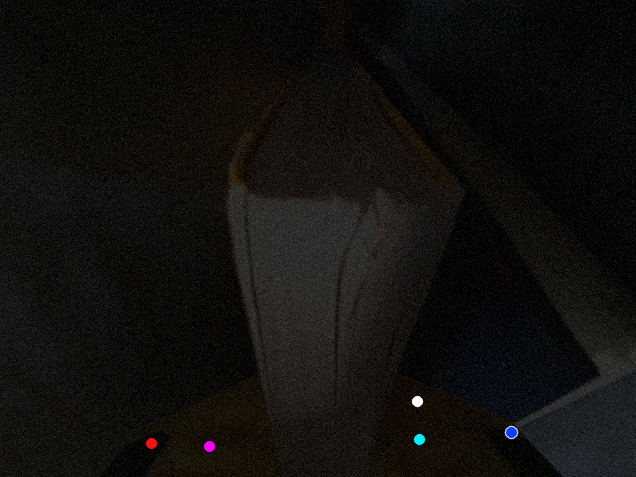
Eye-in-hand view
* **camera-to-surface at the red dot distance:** 0.059 metres
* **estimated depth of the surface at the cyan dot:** 0.060 metres
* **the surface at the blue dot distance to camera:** 0.061 metres
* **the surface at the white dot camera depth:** 0.072 metres
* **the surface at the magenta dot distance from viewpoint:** 0.059 metres
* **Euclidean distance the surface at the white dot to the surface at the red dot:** 0.046 metres
